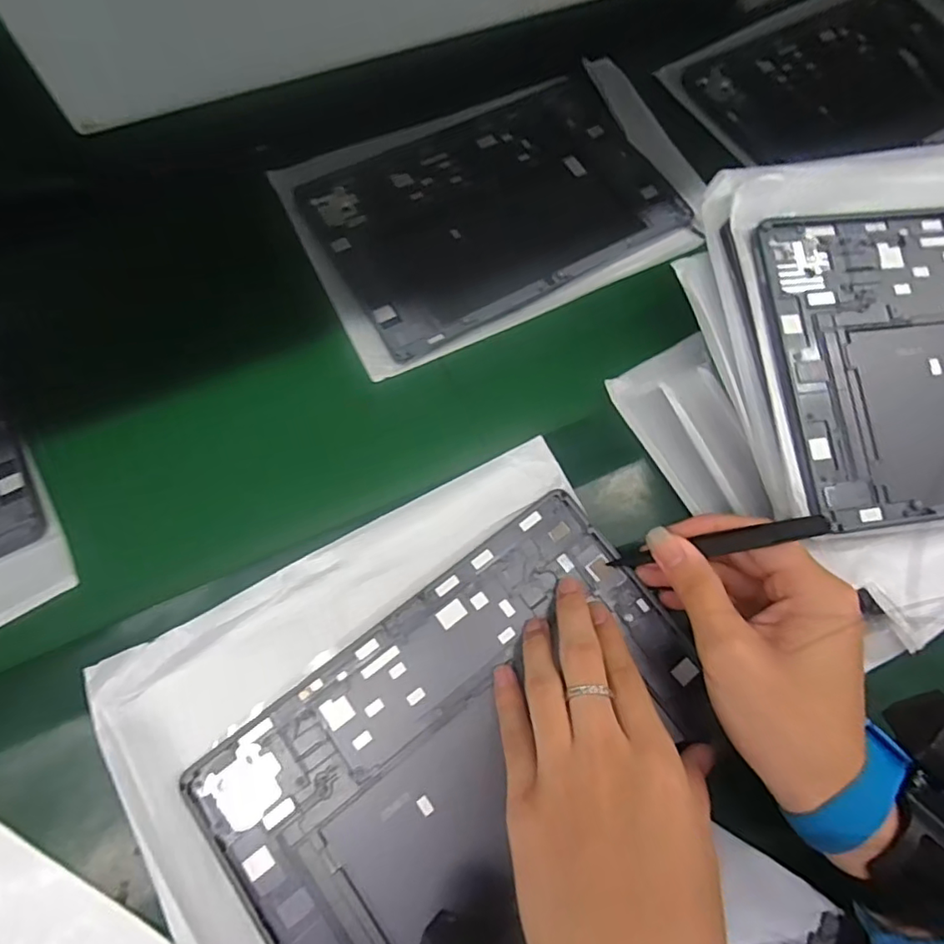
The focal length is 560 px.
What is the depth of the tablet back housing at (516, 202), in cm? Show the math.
Opposite edges: (341, 279), (629, 140)
True span across the view ≈ 24.1 cm
Apparent span = √((629 − 341)² + (279 − 140)²) = 320 px
Depth = focal length × true span / apparent span = 560 × 24.1 / 320 = 42.2 cm
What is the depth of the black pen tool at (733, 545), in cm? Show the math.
Opposite edges: (609, 564), (831, 523)
True span across the view ≈ 11.8 cm
Apparent span = √((831 − 609)² + (564 − 523)²) = 226 px
Depth = focal length × true span / apparent span = 560 × 11.8 / 226 = 29.2 cm
